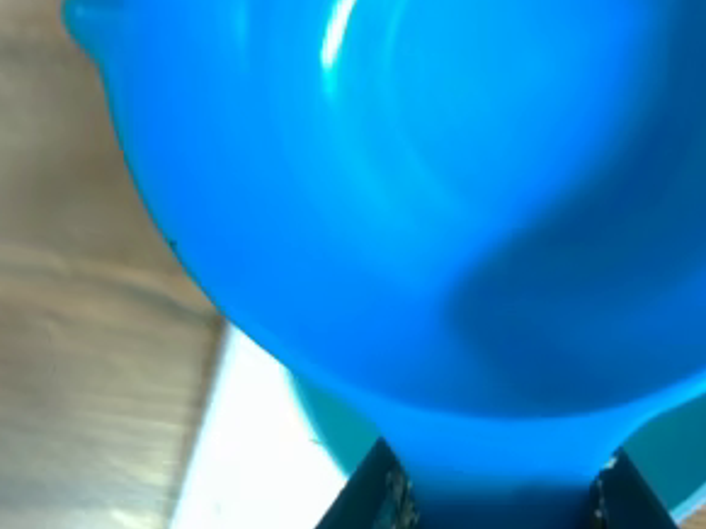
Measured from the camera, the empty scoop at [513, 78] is 11.7 cm away.
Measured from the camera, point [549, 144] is 11.7 cm away.
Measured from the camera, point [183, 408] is 29.1 cm away.
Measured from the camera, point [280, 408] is 27.7 cm away.
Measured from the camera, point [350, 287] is 10.4 cm away.
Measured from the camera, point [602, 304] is 10.9 cm away.
